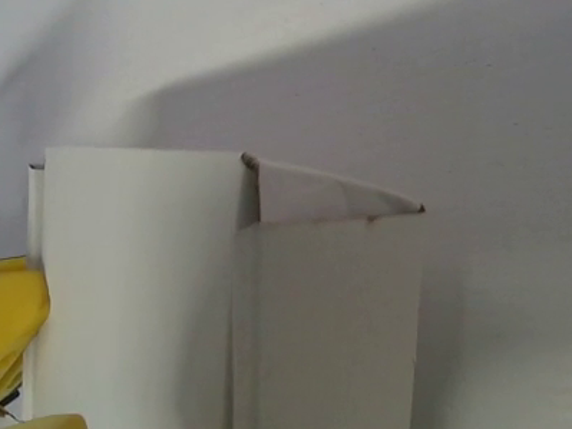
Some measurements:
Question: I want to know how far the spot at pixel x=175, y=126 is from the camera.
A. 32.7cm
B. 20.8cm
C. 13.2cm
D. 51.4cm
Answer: B.

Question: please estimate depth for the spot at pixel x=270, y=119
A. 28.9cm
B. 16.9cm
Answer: B.

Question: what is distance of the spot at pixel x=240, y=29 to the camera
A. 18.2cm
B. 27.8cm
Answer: A.

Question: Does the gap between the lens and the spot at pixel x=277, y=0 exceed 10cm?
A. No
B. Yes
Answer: B.

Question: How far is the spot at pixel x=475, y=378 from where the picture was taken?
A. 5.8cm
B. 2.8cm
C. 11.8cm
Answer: C.

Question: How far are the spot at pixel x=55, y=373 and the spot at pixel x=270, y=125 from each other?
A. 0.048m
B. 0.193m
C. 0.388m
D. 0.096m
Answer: D.

